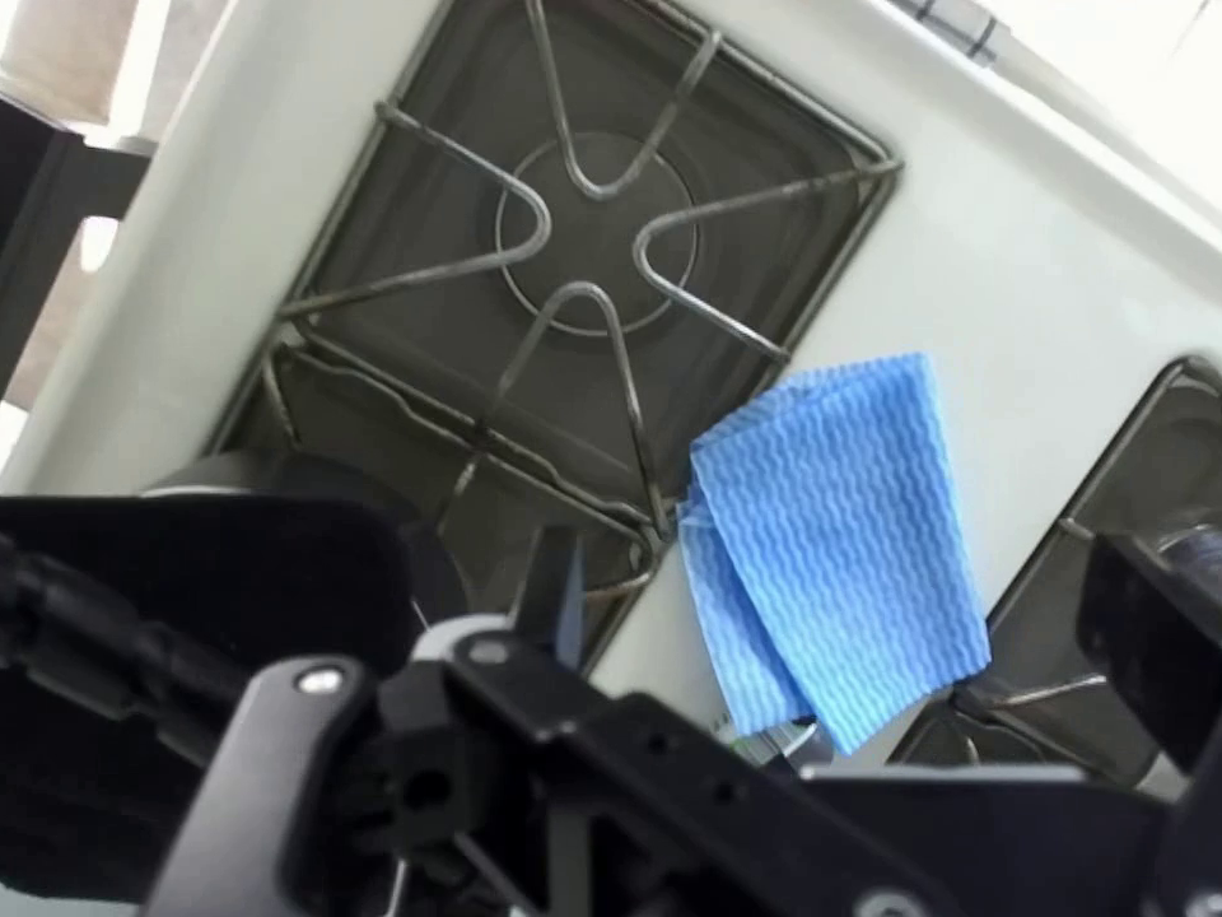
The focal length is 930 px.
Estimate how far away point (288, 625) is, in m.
0.313
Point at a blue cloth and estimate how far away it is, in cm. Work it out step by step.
Position in the image: (836, 603)
Endpoints: (789, 378), (866, 738)
Apparent span = √((866 − 789)² + (738 − 378)²) = 368 px
Real span ≈ 18.0 cm
Depth = focal length × real span ÷ apparent span = 930 × 18.0 ÷ 368 = 45.5 cm
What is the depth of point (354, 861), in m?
0.105
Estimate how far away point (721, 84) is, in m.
0.430
